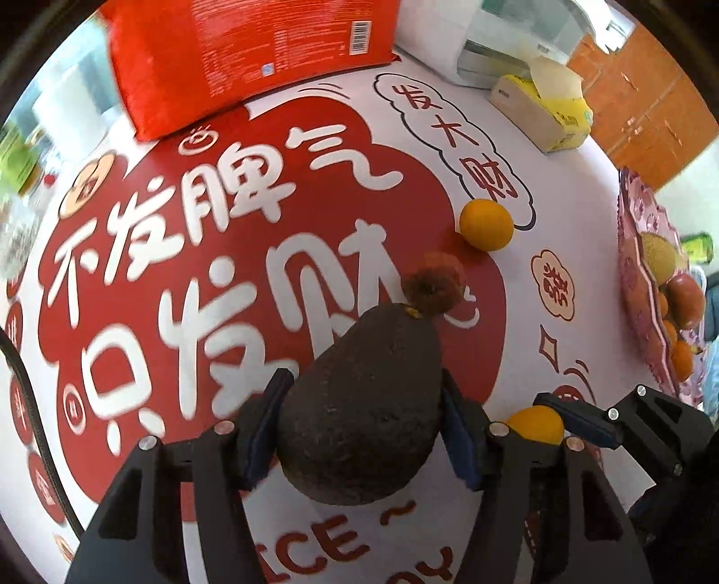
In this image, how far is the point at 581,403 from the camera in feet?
0.340

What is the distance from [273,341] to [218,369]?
1.24 inches

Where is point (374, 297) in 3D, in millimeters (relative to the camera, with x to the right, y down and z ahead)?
(9, -4, 144)

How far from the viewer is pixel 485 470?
0.061 metres

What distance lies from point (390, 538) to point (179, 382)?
13.6 centimetres

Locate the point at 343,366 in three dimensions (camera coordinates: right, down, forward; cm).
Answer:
(-0.4, 1.9, 8.2)

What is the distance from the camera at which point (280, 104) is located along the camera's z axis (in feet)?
0.602

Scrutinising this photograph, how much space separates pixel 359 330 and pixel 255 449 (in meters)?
0.052

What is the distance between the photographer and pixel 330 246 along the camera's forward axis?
5.86 inches

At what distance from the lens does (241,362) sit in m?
0.124

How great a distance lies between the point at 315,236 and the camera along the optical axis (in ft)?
0.490

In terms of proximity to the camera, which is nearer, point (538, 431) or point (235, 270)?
point (538, 431)

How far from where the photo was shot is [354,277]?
0.477 ft

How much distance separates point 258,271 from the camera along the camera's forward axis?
139 mm

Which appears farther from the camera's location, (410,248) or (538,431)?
(410,248)

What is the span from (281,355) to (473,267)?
0.401 feet

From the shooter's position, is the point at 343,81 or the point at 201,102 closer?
the point at 201,102
